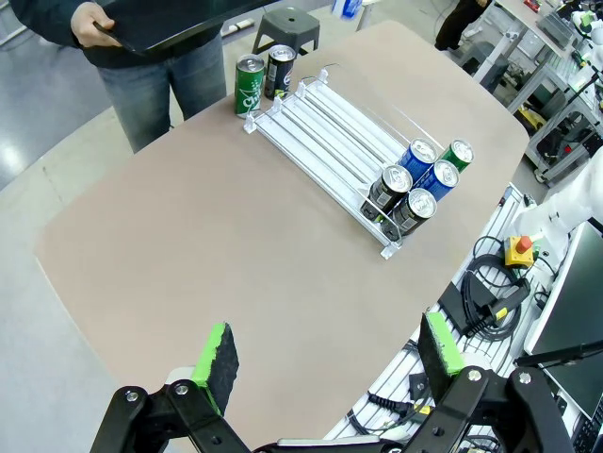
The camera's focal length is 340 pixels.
[INFO] nearer of the tabletop at <236, 237> and the spot at pixel <406, 47>: the tabletop at <236, 237>
[INFO] range to the spot at pixel <223, 314>: 52.0 centimeters
[INFO] depth order the spot at pixel <215, 195> vs the spot at pixel <152, 366> - farther: the spot at pixel <215, 195>
[INFO] camera-to-spot at pixel <263, 127> distance: 65.9 centimeters
[INFO] distance from camera to the spot at pixel <74, 310>: 46.9 centimeters
[INFO] the tabletop at <236, 237>–the spot at pixel <223, 314> distance: 13.3 centimeters
[INFO] viewer distance to the spot at pixel <336, 384>: 51.0 centimeters
